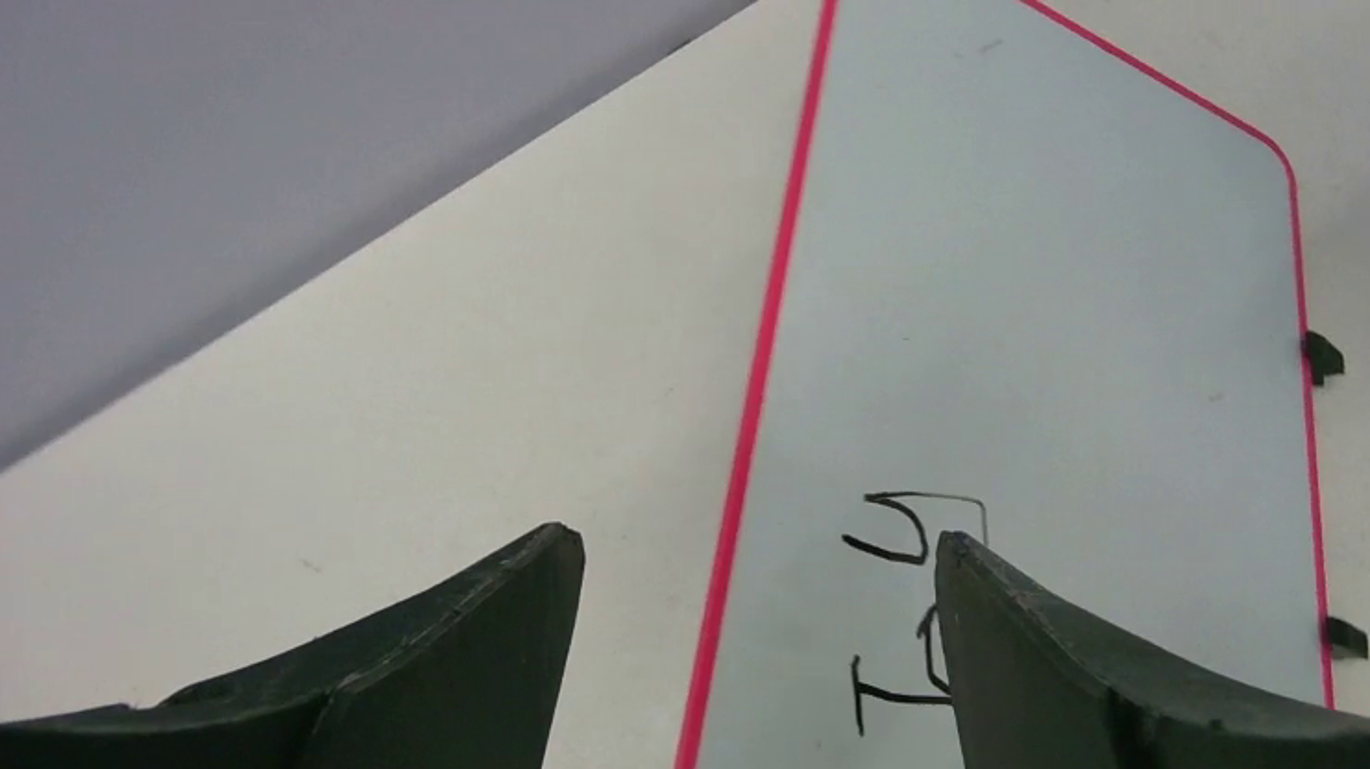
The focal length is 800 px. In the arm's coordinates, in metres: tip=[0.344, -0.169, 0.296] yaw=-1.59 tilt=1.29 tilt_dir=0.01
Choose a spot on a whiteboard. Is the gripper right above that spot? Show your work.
Whiteboard: pixel (1036, 305)
Spot straight below the gripper: (808, 654)
Error right in the image ≈ 0.098 m
Error up in the image ≈ 0.155 m
Image right, in the arm's axes = (cos(yaw), sin(yaw)) = (cos(-1.59), sin(-1.59)) = (-0.019, -1.000)
Image up, in the arm's axes = (-sin(yaw), cos(yaw)) = (1.000, -0.019)
Move = error right × image right + error up × image up = 0.098 × (-0.019, -1.000) + 0.155 × (1.000, -0.019) = (0.153, -0.101) m
Target = tip + move = (0.344, -0.169) + (0.153, -0.101) = (0.497, -0.270) m
Distance to move = √(0.153² + (-0.101)²) = 0.183 m
Lined up (within 0.02 m)? 0.183 ≥ 0.02, so no
